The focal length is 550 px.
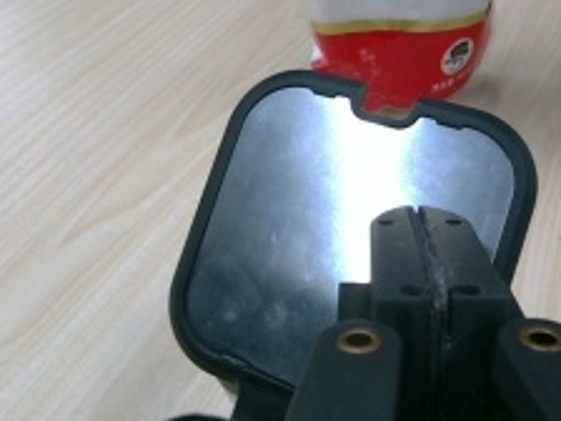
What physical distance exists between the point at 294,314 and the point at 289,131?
47 millimetres

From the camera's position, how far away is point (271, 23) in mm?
400

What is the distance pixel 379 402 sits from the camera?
60 millimetres

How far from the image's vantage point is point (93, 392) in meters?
0.23

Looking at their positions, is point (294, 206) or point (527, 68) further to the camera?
point (527, 68)

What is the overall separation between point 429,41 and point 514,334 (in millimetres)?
231

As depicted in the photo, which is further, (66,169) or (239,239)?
(66,169)

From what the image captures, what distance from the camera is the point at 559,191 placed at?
26.2 cm

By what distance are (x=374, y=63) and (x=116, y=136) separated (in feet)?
0.51

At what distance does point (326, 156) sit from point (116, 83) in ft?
0.88

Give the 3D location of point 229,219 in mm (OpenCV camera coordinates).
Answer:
(-12, 2, 143)

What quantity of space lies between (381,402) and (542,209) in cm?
23.2

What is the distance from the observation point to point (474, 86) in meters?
0.33

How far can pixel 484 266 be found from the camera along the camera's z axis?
0.280 feet

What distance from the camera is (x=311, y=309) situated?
0.13 meters

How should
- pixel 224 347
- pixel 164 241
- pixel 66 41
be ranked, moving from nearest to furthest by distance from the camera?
1. pixel 224 347
2. pixel 164 241
3. pixel 66 41

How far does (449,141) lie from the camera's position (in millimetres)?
126

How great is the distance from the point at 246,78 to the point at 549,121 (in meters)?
0.19

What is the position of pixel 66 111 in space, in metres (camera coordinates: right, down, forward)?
(-0.127, -0.060, 0.355)

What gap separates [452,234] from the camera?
0.336 feet

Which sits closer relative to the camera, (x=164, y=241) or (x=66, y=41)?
(x=164, y=241)

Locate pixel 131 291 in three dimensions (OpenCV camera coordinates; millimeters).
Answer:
(-65, 37, 259)

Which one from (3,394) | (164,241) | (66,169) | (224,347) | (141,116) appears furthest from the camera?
(141,116)
